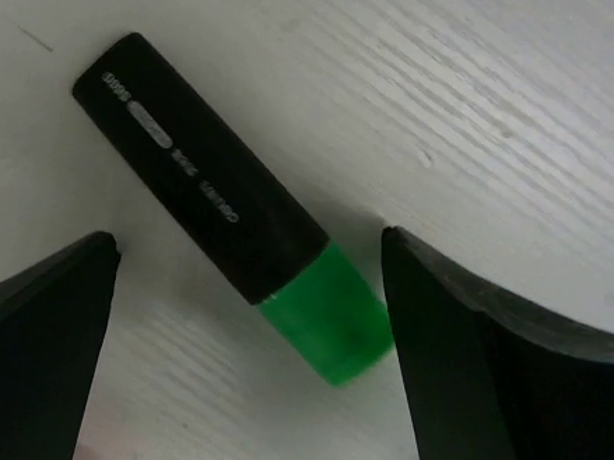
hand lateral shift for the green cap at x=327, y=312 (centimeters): 2.0 right
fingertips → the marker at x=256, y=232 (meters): 0.013
